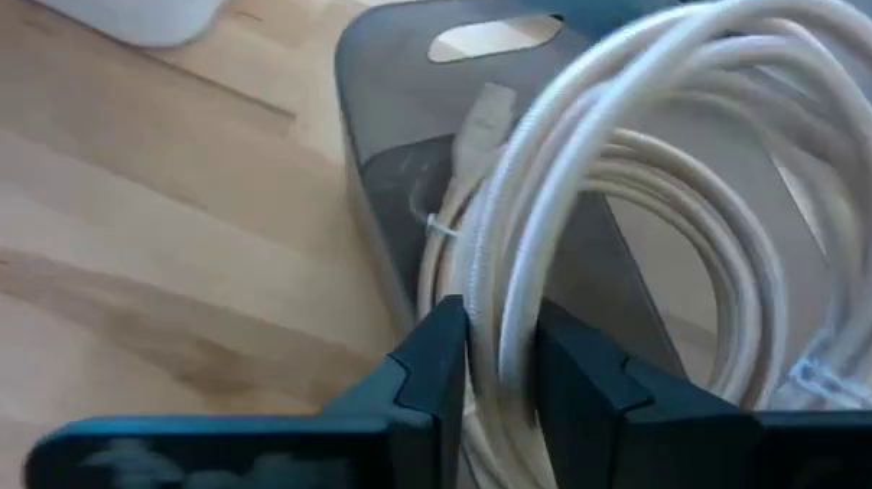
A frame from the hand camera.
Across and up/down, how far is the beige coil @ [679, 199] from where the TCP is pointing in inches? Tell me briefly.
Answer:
It needs 2.2 inches right and 0.7 inches up.
